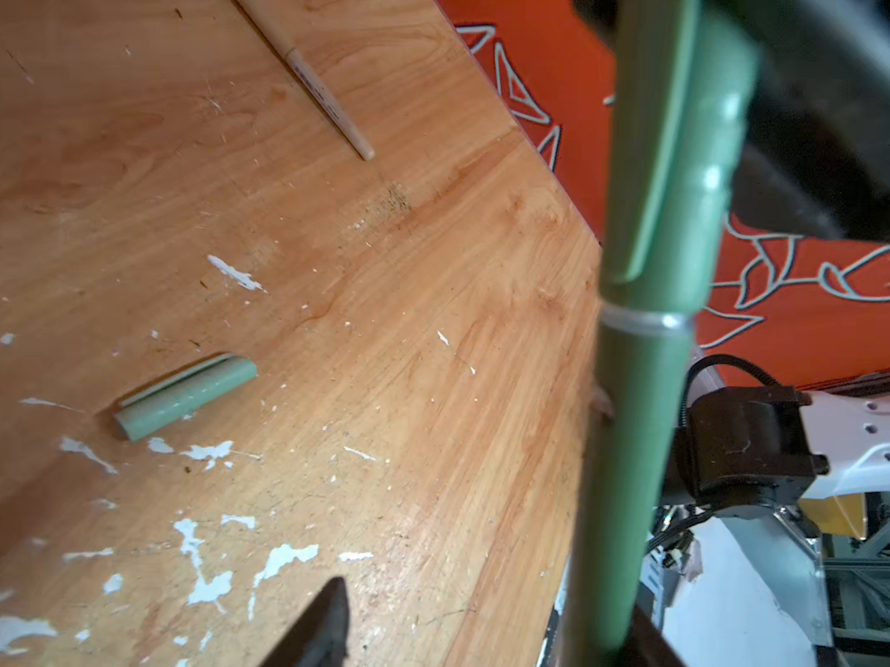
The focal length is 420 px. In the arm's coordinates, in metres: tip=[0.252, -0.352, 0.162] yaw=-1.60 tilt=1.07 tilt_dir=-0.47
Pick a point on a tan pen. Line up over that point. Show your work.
Tan pen: at (311, 84)
Spot straight below the gripper: (273, 587)
Offset right in the picture: about -0.035 m, after correcting for the viewing angle (in raw pixels, the point is right of the landing spot)
Offset up in the picture: about 0.295 m
Picture right, in the arm's axes = (cos(yaw), sin(yaw)) = (cos(-1.60), sin(-1.60)) = (-0.029, -1.000)
Picture up, in the arm's axes = (-sin(yaw), cos(yaw)) = (1.000, -0.029)
Move = offset right * picture right + offset up * picture up = -0.035 * (-0.029, -1.000) + 0.295 * (1.000, -0.029) = (0.296, 0.026) m
New position = tip + move = (0.252, -0.352) + (0.296, 0.026) = (0.548, -0.326) m
Distance to move = sqrt(0.296^2 + 0.026^2) = 0.297 m
Lined up before moving (within 0.02 m)? 0.297 >= 0.02, so no
